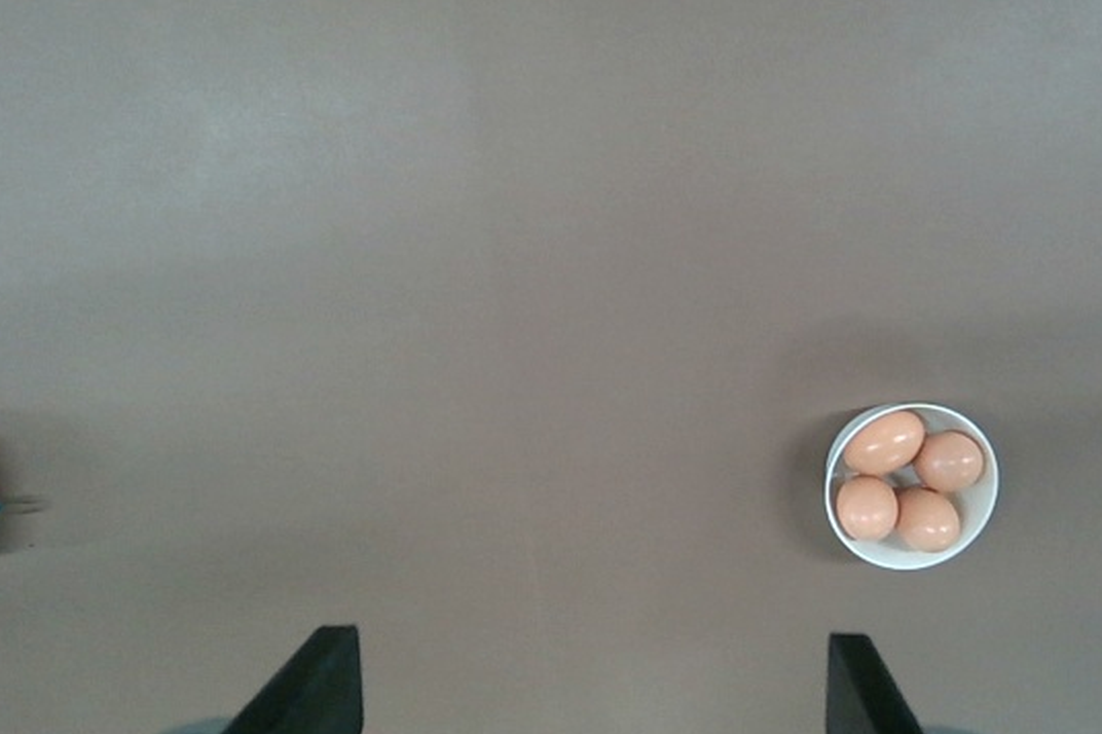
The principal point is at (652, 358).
Q: Relative to the camera, what is the 3D location of the small tan-orange oval egg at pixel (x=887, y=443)? Give three values in millimeters along the axes x right, y down, z forward.
A: [159, 57, 538]
